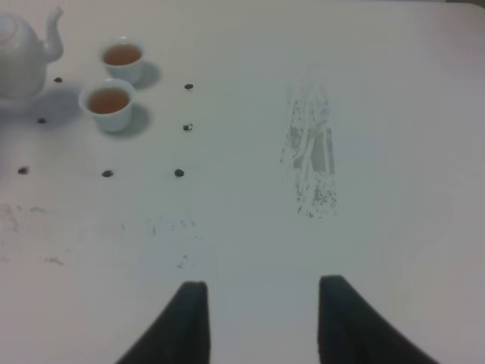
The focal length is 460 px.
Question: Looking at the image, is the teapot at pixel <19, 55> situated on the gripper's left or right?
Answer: Left.

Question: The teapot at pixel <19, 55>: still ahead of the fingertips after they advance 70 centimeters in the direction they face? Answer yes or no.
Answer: No.

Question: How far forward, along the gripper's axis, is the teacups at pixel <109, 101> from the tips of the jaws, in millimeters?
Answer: 408 millimeters.

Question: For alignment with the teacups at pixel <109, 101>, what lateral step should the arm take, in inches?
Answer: Left 5.4 inches.

